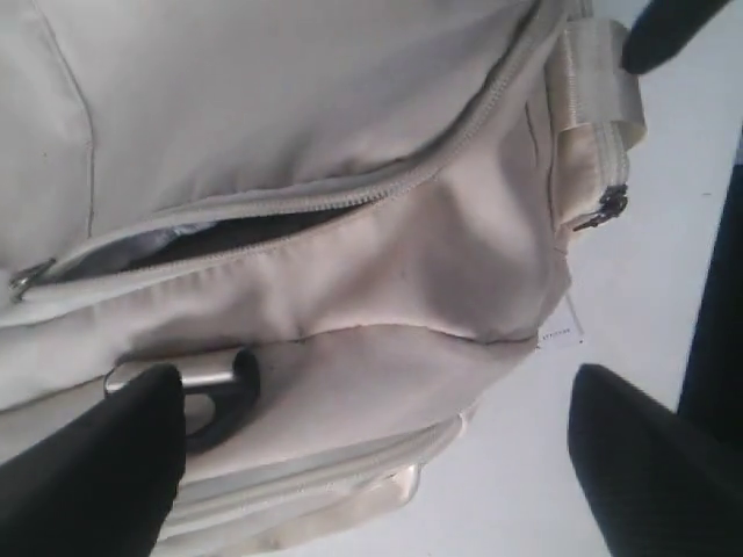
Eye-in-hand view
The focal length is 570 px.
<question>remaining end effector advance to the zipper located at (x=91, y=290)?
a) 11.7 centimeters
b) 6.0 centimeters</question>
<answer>b</answer>
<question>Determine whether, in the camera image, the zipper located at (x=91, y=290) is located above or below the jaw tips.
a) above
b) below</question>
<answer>a</answer>
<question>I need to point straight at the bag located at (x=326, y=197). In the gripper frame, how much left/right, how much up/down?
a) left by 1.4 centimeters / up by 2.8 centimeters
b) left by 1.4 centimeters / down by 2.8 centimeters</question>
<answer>a</answer>
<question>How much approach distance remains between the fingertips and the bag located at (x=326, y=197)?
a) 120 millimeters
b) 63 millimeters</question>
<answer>b</answer>
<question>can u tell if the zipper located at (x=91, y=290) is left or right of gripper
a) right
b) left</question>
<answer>b</answer>
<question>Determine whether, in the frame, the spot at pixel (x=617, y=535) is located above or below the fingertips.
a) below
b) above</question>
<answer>a</answer>
